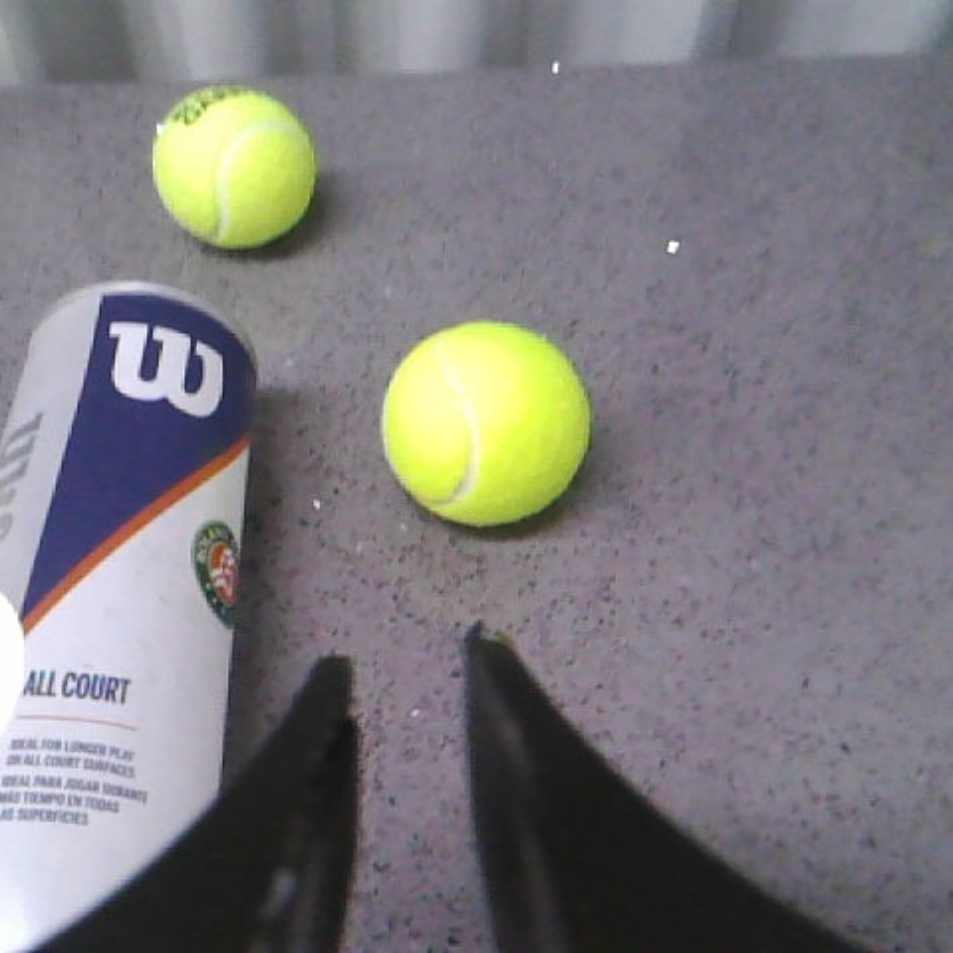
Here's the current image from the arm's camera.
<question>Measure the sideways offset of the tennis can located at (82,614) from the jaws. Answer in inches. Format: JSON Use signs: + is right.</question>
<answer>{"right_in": -2.9}</answer>
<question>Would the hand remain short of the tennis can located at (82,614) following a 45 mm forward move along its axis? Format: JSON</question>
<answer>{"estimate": true}</answer>
